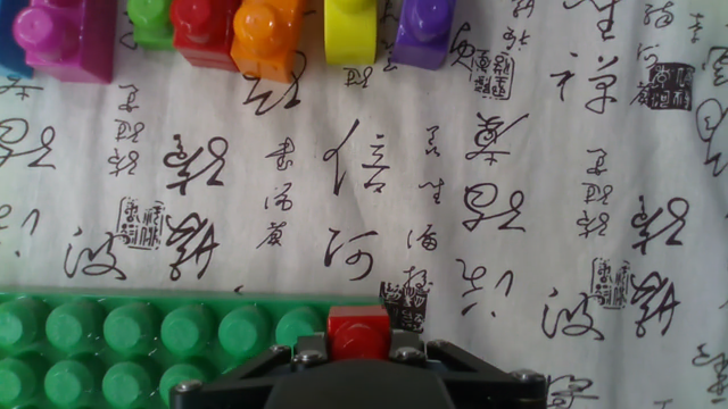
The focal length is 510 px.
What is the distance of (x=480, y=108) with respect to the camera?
33.7cm

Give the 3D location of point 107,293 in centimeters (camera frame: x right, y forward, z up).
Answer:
(-16.1, 31.9, -5.8)

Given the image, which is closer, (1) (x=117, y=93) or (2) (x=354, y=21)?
(2) (x=354, y=21)

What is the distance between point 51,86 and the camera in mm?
325

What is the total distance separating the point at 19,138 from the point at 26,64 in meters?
0.06

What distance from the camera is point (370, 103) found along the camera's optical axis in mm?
333

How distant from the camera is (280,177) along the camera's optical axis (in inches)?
12.92

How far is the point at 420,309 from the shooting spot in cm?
32.7

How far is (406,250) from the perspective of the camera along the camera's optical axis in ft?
1.08

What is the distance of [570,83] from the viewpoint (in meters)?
0.34

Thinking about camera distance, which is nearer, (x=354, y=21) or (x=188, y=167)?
(x=354, y=21)

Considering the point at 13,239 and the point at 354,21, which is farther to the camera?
the point at 13,239

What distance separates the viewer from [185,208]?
0.33 meters

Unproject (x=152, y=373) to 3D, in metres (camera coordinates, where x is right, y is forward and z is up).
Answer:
(-0.120, 0.290, -0.098)

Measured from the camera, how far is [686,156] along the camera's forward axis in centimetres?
33.8

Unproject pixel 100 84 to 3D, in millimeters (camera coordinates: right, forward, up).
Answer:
(-168, 326, 73)

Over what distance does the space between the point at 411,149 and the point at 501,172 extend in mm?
61

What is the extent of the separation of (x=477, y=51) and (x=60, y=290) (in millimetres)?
304

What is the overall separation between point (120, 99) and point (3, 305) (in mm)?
136

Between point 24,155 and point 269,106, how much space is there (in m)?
0.15

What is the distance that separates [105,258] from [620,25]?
36.4 cm
